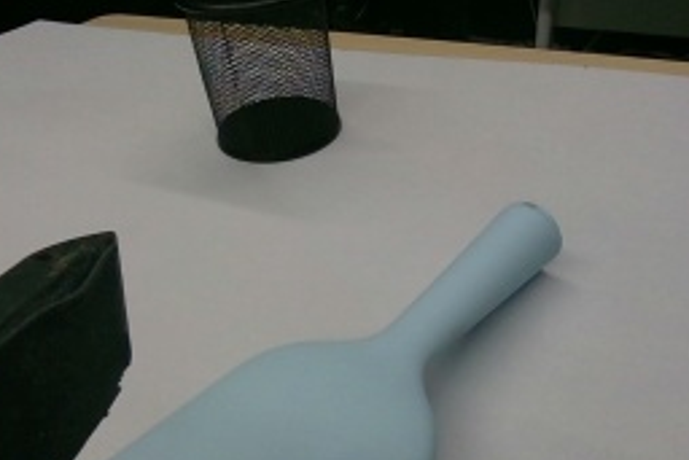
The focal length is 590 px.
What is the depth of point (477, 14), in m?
2.058
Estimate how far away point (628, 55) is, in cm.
191.8
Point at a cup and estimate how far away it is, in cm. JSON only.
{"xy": [251, 6], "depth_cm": 30.6}
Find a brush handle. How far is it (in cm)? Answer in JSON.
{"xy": [515, 248], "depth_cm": 23.8}
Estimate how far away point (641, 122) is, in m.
0.368
